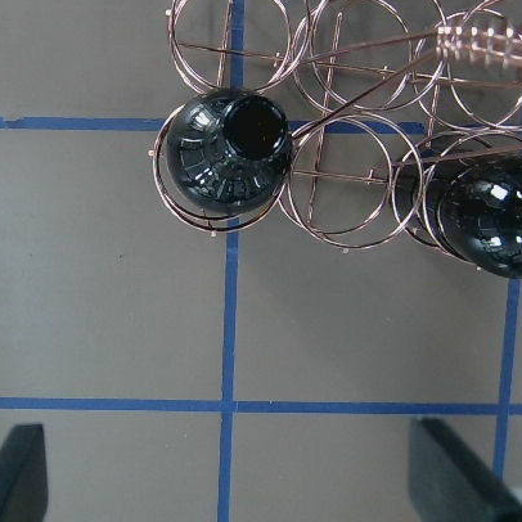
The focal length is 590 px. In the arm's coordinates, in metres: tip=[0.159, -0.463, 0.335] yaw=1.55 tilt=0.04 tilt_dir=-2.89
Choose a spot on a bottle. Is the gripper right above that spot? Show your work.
Bottle: pixel (229, 145)
Going straight down, the gripper lands at: (199, 260)
Offset right in the picture: about 0.009 m
Offset up in the picture: about 0.081 m
Picture right, in the arm's axes = (cos(yaw), sin(yaw)) = (cos(1.55), sin(1.55)) = (0.021, 1.000)
Picture up, in the arm's axes = (-sin(yaw), cos(yaw)) = (-1.000, 0.021)
Move = offset right * picture right + offset up * picture up = 0.009 * (0.021, 1.000) + 0.081 * (-1.000, 0.021) = (-0.081, 0.011) m
Goal = tip + move = (0.159, -0.463) + (-0.081, 0.011) = (0.078, -0.452) m
Distance to move = sqrt((-0.081)^2 + 0.011^2) = 0.082 m
Lined up (within 0.02 m)? 0.082 >= 0.02, so no
